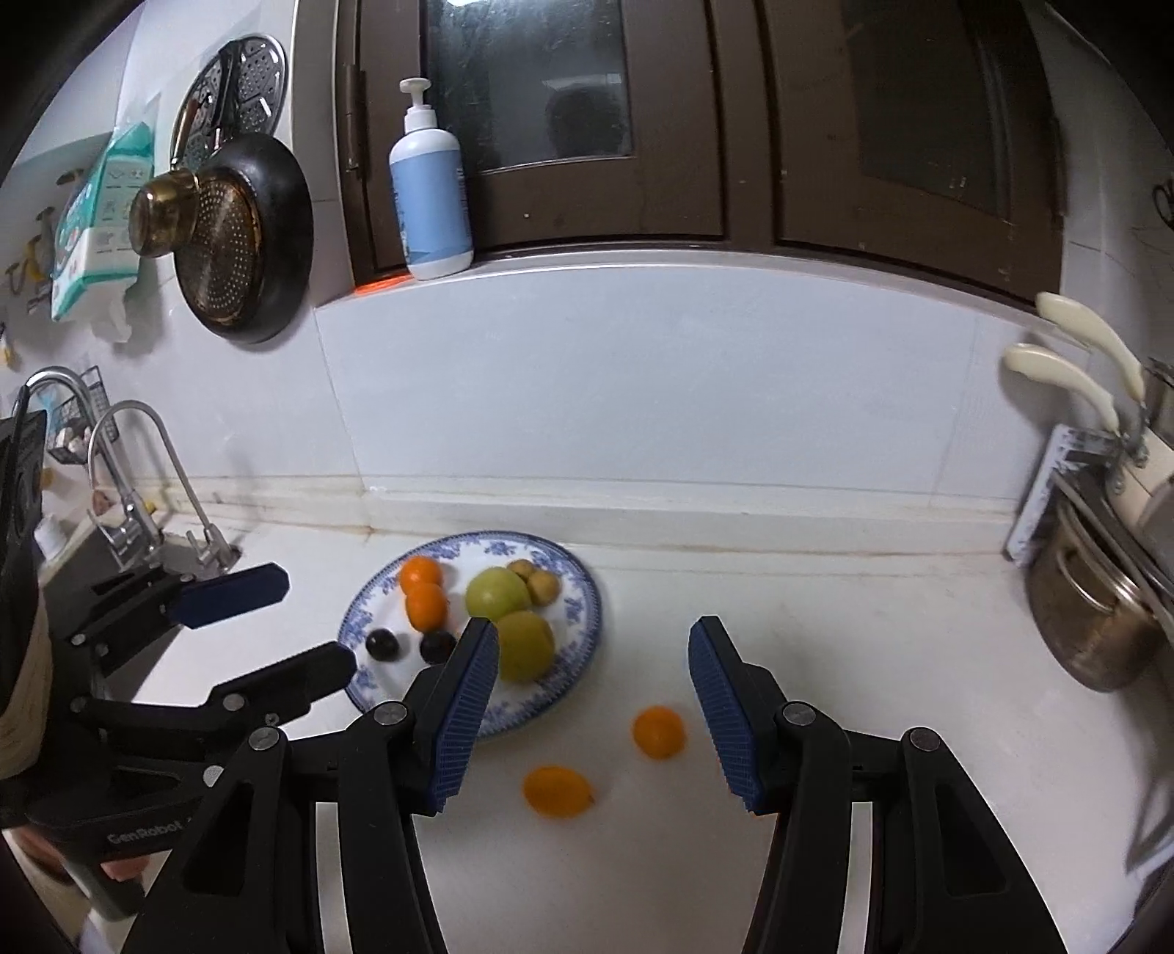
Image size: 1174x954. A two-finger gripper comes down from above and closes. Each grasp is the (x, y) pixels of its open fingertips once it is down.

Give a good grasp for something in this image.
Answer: [[558, 760], [559, 835]]

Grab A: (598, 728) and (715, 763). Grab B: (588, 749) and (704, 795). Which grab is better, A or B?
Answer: A

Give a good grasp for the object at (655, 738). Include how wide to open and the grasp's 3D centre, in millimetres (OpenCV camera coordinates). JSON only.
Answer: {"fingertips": [[616, 735], [700, 743]], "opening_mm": 53, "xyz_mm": [40, 146, 252]}

